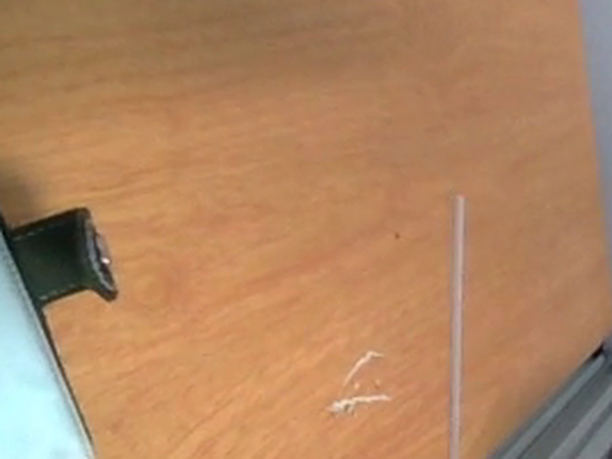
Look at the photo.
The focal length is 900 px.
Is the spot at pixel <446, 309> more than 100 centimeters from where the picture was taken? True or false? false
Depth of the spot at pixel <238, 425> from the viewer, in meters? approx. 0.308 meters
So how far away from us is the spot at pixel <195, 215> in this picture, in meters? approx. 0.302 meters
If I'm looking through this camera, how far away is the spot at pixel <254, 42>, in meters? approx. 0.338 meters
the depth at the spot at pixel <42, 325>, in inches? approx. 9.0 inches
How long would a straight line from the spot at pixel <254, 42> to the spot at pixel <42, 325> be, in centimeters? approx. 14.9 centimeters
